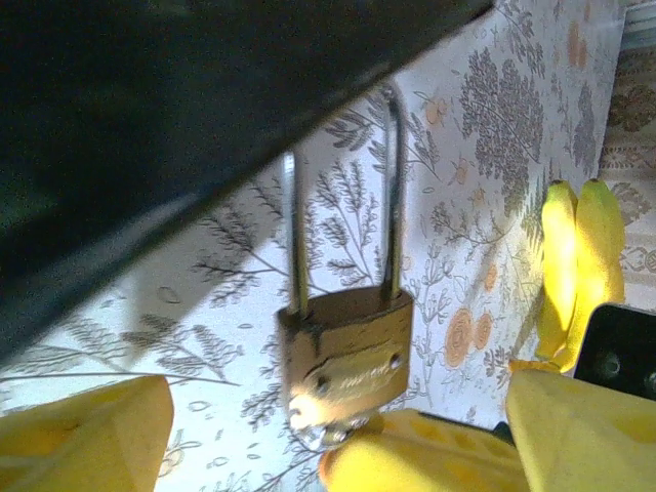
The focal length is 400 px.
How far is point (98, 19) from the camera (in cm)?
8.6
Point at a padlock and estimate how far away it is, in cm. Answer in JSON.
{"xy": [344, 340], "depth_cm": 8.6}
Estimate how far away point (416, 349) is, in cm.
21.8
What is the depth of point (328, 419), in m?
0.090
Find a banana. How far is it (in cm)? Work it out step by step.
Pixel: (559, 209)
Edge pixels: (554, 355), (561, 181)
Size in the image = √((561 - 554)² + (355 - 181)²) = 174 px
Actual size ≈ 15.2 cm
Depth = focal length · actual size / size in the image = 400 · 15.2 / 174 = 34.9 cm
